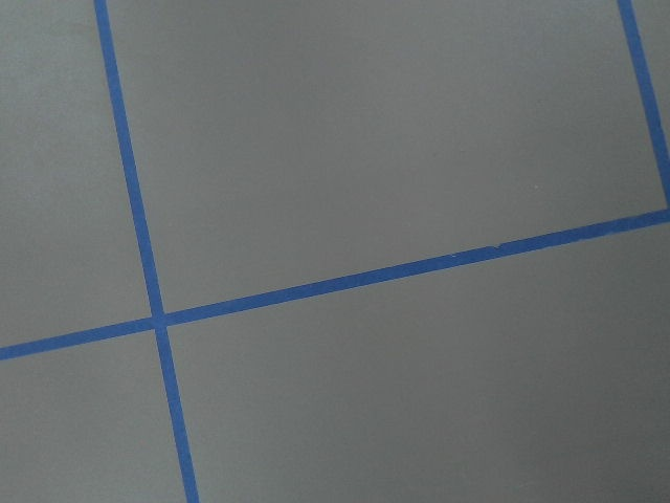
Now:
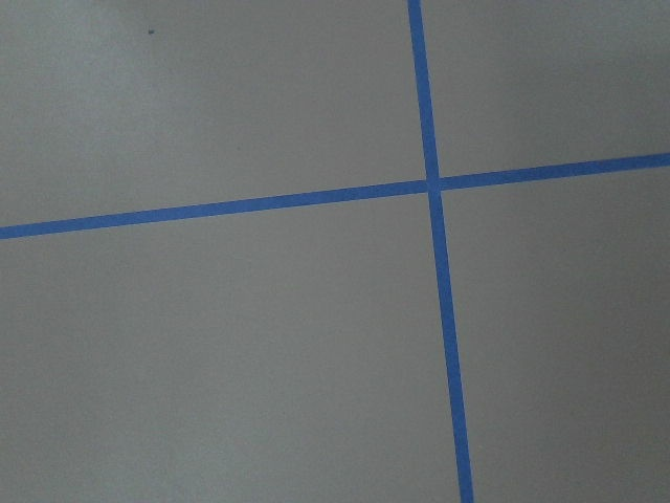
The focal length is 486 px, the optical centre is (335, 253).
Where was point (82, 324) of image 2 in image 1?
out of view
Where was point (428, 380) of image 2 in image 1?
out of view
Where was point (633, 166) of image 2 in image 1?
[352, 281]
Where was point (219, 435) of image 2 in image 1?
out of view
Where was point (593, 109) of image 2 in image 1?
[308, 230]
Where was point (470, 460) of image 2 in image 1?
out of view
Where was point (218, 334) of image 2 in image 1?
out of view
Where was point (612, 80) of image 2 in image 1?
[324, 199]
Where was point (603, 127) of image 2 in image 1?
[320, 246]
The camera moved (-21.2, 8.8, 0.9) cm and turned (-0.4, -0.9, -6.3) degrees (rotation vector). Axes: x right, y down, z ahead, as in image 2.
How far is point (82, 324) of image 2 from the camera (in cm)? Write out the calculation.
Match in image 1: out of view, so can't triangulate
Depth by eye: about 40.4 cm
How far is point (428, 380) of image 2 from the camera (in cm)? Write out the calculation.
Match in image 1: out of view, so can't triangulate
Depth by eye: about 38.0 cm
